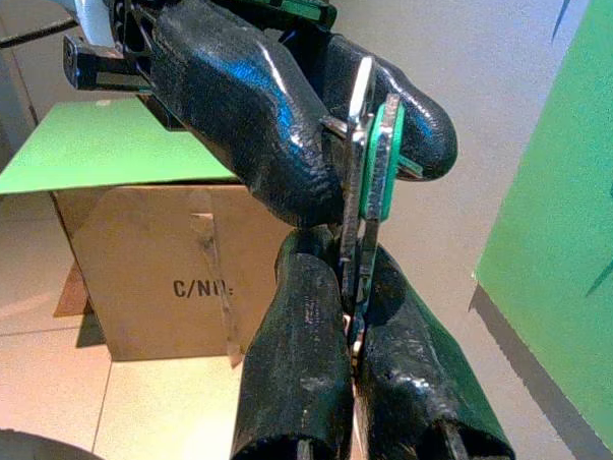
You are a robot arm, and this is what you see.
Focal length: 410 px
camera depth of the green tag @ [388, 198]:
2.6 in.
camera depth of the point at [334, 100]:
4.7 in.
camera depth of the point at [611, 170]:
9.4 in.
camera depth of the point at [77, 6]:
5.0 in.
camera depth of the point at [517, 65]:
12.8 in.
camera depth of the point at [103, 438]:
32.9 in.
